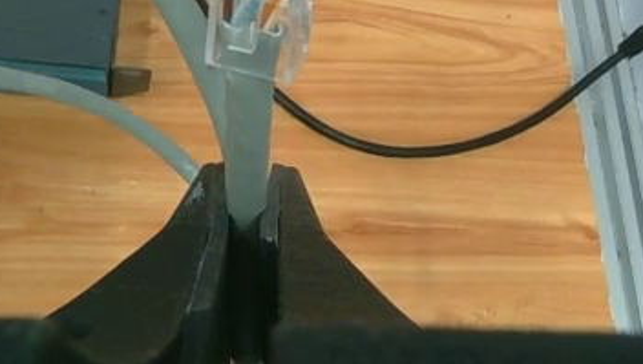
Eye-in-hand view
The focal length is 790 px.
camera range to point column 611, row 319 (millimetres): 460
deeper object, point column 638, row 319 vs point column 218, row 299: point column 638, row 319
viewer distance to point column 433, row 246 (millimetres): 442
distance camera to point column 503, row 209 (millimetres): 458
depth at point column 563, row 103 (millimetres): 481
